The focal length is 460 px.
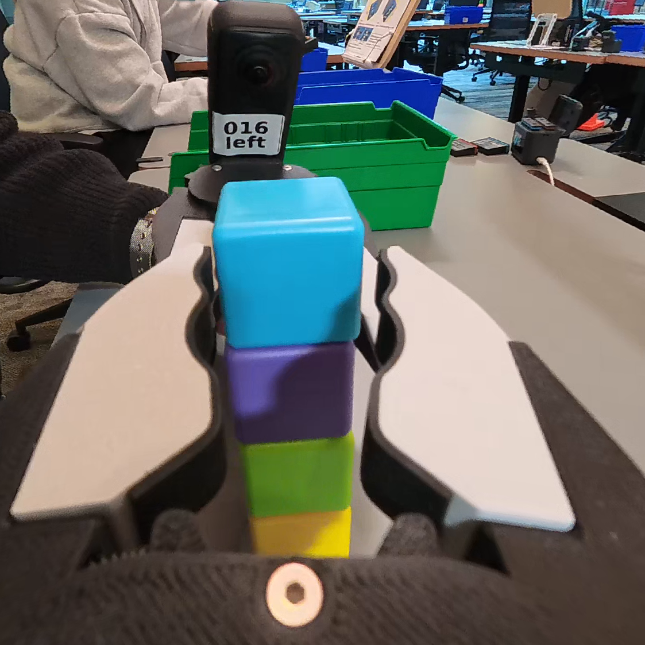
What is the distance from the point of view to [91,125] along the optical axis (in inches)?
37.33

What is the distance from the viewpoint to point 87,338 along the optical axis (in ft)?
0.293

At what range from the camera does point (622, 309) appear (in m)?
0.389

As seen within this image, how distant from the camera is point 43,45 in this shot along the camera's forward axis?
79.9cm

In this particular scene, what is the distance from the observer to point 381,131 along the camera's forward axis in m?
0.628

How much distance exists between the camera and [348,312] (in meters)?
0.131

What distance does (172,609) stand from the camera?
2.04 inches

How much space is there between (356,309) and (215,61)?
0.150 m

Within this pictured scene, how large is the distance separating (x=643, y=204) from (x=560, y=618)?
649mm

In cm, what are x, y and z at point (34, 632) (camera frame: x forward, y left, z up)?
(4.9, 2.9, -3.1)

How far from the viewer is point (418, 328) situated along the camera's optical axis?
0.098 m

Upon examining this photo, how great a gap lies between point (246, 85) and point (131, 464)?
20.3 cm

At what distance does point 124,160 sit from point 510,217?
77.9 centimetres

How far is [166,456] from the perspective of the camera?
7.0 cm

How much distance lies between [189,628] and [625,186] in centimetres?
74.1

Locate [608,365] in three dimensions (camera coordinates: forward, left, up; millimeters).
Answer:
(335, -194, -26)

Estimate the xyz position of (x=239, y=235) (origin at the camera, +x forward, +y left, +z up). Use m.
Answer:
(0.114, 0.021, 0.023)
